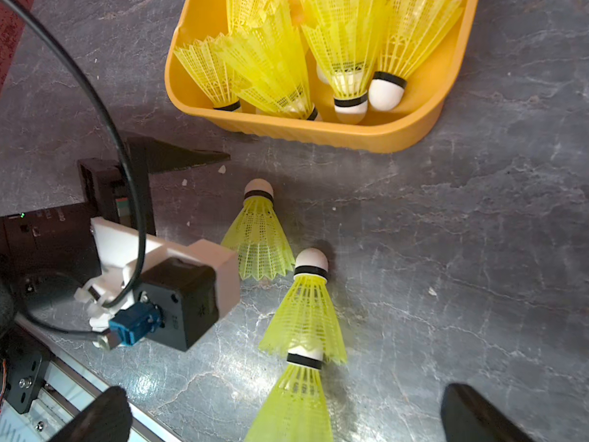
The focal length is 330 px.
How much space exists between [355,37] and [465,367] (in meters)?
0.220

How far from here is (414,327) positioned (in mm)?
242

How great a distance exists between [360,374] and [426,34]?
0.776ft

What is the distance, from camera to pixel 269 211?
0.283 m

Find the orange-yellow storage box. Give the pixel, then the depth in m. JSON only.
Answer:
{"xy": [329, 133], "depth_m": 0.226}

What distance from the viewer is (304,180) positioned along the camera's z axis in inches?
11.72

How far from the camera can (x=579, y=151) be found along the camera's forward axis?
0.735 feet

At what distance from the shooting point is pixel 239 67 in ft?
0.769

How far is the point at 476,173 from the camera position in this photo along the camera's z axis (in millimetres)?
245

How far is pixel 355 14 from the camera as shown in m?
0.220

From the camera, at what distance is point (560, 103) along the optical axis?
233 mm

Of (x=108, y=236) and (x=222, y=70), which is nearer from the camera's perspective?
(x=108, y=236)

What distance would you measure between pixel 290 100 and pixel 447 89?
0.112 meters

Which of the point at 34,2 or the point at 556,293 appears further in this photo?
the point at 34,2

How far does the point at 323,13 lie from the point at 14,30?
2.275 feet

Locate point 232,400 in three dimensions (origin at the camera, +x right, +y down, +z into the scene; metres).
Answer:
(-0.055, 0.146, 0.286)

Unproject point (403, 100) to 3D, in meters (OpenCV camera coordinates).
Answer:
(0.088, -0.091, 0.271)

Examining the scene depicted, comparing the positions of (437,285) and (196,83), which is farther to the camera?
(196,83)
